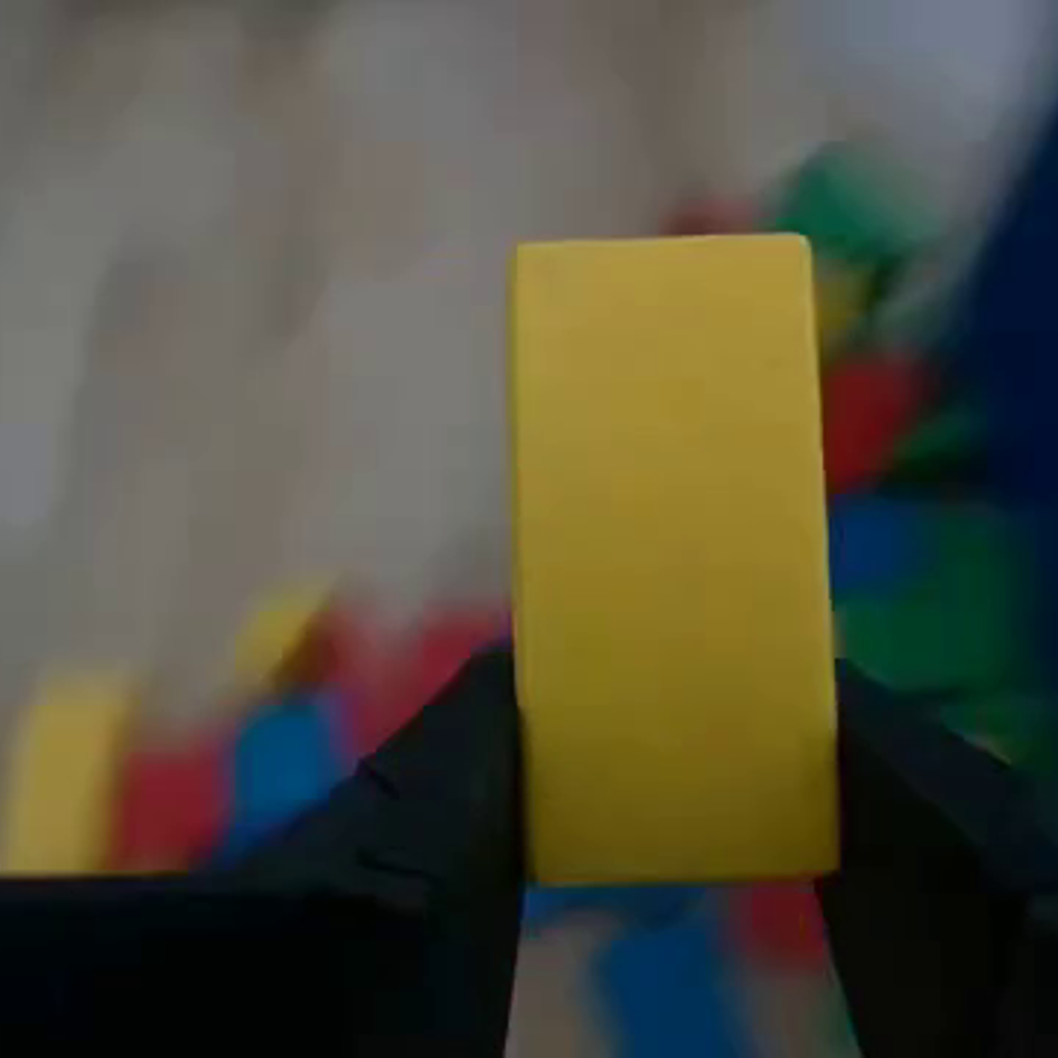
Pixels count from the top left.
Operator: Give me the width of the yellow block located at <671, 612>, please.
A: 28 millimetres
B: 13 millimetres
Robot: A: 28 millimetres
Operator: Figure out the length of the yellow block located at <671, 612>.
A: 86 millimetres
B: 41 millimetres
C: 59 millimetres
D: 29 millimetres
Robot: C: 59 millimetres
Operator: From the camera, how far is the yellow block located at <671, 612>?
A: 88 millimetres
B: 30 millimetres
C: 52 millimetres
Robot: A: 88 millimetres
